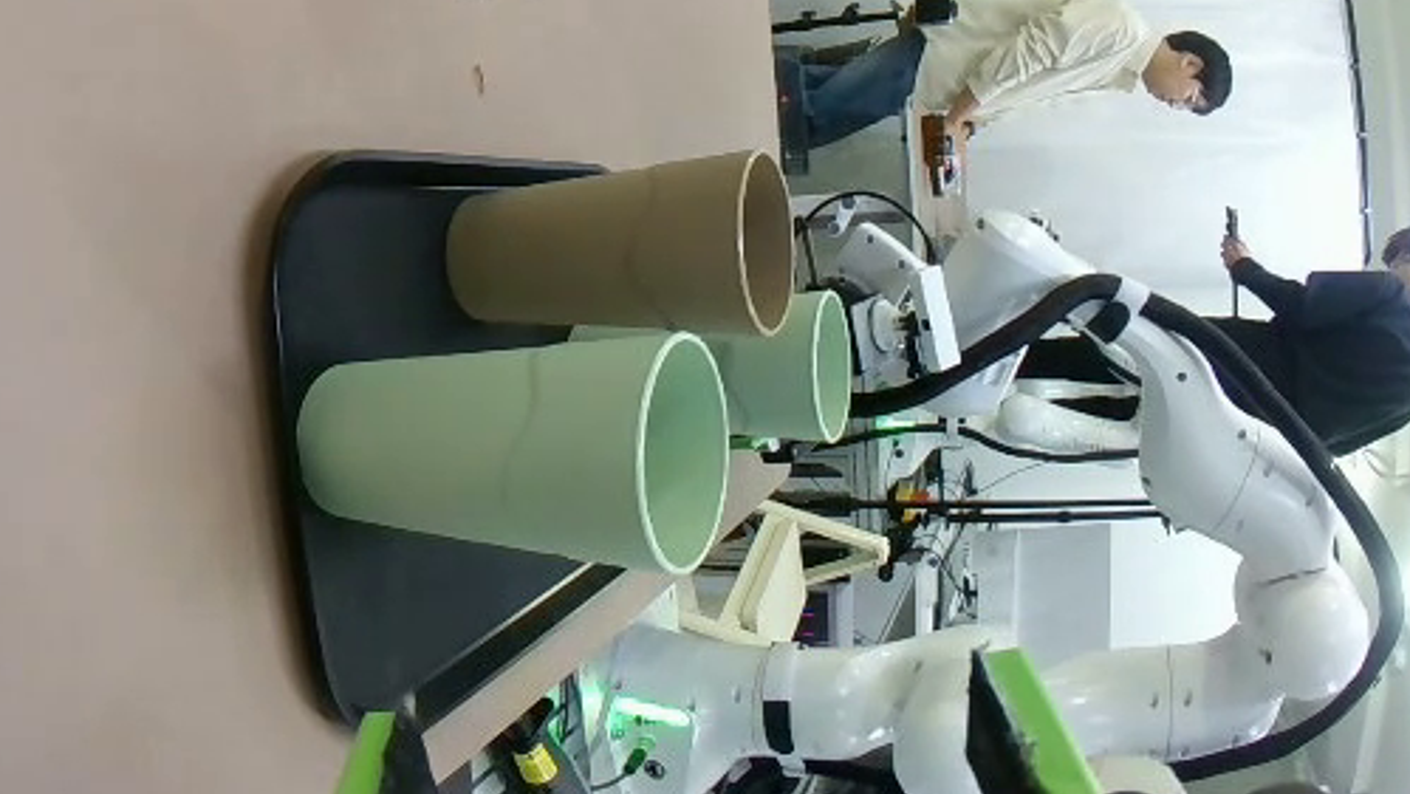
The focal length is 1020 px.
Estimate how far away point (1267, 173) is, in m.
3.06
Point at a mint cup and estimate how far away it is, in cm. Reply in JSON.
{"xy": [563, 450], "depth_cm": 32.0}
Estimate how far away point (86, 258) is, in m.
0.28
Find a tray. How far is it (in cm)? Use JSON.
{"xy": [419, 614], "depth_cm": 46.6}
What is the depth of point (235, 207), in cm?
35.2
